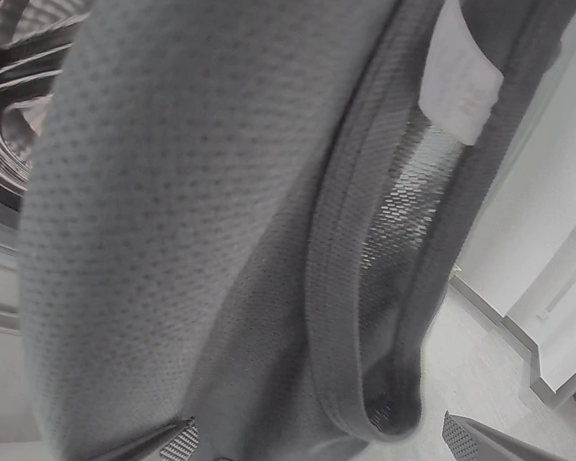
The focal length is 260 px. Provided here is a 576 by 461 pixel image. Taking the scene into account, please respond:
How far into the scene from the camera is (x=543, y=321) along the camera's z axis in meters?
1.46

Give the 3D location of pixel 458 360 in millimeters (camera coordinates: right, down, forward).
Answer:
(766, 553, 926)

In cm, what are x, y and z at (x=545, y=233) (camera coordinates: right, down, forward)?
(192.1, -9.4, 146.0)

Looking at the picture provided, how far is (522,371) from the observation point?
1079mm

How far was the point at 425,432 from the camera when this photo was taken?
49.6 centimetres

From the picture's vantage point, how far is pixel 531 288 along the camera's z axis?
156.3 cm

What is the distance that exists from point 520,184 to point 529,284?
790 millimetres

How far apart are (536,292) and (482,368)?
122.4cm

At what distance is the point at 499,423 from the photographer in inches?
23.97

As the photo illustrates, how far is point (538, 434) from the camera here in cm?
60.1

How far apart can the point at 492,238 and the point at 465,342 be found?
1094mm

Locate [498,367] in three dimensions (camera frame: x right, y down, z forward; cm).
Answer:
(114.2, 68.8, 101.4)

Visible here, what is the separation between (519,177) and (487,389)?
172.3 centimetres

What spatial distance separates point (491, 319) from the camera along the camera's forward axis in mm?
1675

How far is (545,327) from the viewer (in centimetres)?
143.7

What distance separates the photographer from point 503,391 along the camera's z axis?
0.82 metres

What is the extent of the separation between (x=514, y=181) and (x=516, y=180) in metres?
0.02
